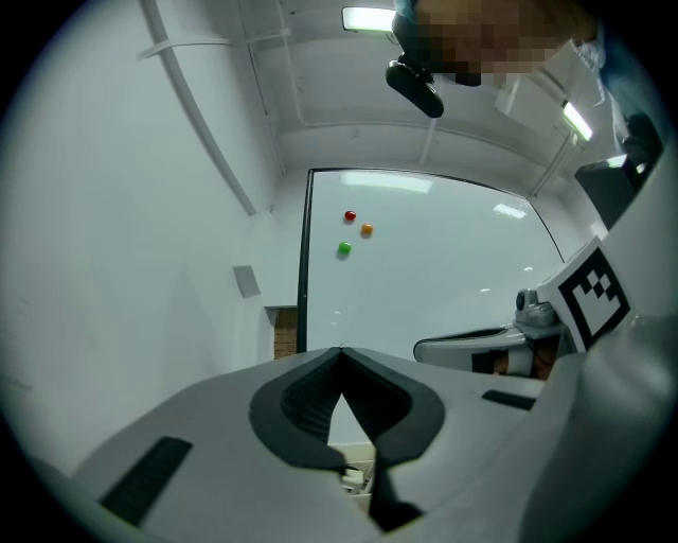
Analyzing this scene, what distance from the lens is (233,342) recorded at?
815 mm

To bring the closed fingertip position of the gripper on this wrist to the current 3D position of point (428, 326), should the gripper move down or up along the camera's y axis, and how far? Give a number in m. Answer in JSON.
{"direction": "down", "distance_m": 0.055}

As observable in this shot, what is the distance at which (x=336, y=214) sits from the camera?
400 mm

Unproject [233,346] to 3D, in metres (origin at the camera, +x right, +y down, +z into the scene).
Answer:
(-0.639, 0.453, 0.807)

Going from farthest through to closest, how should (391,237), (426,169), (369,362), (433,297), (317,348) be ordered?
(426,169) → (391,237) → (433,297) → (317,348) → (369,362)

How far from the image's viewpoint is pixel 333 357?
0.304ft

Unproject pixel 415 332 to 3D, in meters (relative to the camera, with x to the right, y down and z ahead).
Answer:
(0.145, 0.118, 0.278)

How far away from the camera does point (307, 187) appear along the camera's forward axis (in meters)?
0.45

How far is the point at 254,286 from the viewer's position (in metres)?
0.96

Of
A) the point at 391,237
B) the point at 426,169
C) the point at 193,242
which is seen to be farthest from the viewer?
the point at 426,169

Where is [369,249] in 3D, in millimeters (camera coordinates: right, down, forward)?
(66, -48, 355)

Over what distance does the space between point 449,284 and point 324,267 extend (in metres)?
0.28

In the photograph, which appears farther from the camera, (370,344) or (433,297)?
(433,297)

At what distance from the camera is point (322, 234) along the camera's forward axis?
37.2 cm

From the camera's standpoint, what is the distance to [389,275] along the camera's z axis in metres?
0.33

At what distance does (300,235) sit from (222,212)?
0.59 metres

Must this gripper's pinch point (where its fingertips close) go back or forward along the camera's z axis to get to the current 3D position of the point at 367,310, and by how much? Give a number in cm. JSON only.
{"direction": "forward", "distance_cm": 18.8}

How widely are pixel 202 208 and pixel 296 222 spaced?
75.2 cm

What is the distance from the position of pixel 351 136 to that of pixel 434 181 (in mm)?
1494

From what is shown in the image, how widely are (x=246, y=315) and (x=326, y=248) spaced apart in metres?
0.87

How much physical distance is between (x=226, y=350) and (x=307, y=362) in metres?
0.99

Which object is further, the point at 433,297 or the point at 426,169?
the point at 426,169

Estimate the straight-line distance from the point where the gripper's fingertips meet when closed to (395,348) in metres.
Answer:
0.20

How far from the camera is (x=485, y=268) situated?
0.34 metres

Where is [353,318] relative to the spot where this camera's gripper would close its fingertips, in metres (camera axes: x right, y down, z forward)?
(0.017, 0.036, 0.181)

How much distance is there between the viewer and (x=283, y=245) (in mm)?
1224

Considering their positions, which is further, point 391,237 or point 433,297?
point 391,237
